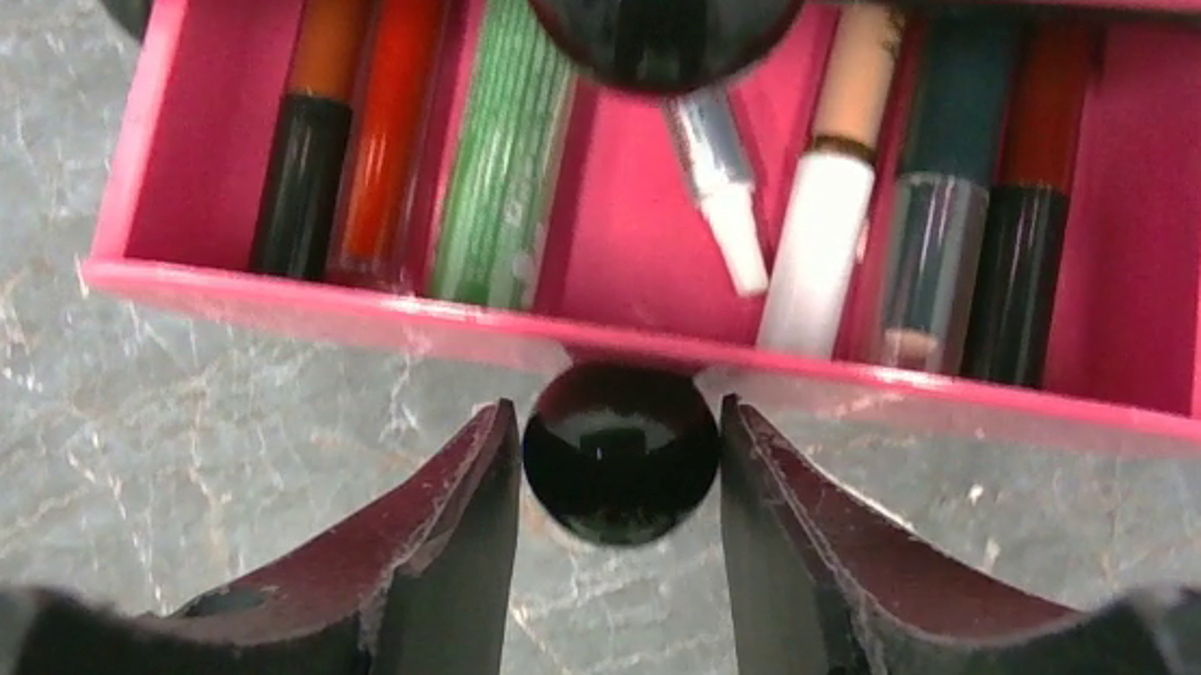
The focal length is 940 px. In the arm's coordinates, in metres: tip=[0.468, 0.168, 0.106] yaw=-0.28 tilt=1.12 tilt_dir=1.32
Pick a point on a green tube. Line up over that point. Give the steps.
Green tube: pixel (520, 94)
Where the gripper would land: (617, 424)
Offset right in the image: about -0.016 m
Offset up in the image: about 0.056 m
Image right, in the arm's axes = (cos(yaw), sin(yaw)) = (cos(-0.28), sin(-0.28)) = (0.961, -0.276)
Image up, in the arm's axes = (-sin(yaw), cos(yaw)) = (0.276, 0.961)
Move = offset right * image right + offset up * image up = -0.016 * (0.961, -0.276) + 0.056 * (0.276, 0.961) = (0.000, 0.058) m
Goal = tip + move = (0.468, 0.168) + (0.000, 0.058) = (0.468, 0.226) m
Distance to move = sqrt(0.000^2 + 0.058^2) = 0.058 m
Lined up before moving (within 0.02 m)? 0.058 >= 0.02, so no
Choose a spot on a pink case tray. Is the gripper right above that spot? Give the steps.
Pink case tray: pixel (635, 295)
Where the gripper would land: (617, 424)
Offset right in the image: about 0.002 m
Offset up in the image: about 0.028 m
Image right, in the arm's axes = (cos(yaw), sin(yaw)) = (cos(-0.28), sin(-0.28)) = (0.961, -0.276)
Image up, in the arm's axes = (-sin(yaw), cos(yaw)) = (0.276, 0.961)
Move = offset right * image right + offset up * image up = 0.002 * (0.961, -0.276) + 0.028 * (0.276, 0.961) = (0.010, 0.026) m
Goal = tip + move = (0.468, 0.168) + (0.010, 0.026) = (0.478, 0.194) m
Distance to move = sqrt(0.010^2 + 0.026^2) = 0.028 m
Lined up (within 0.02 m)? 0.028 >= 0.02, so no
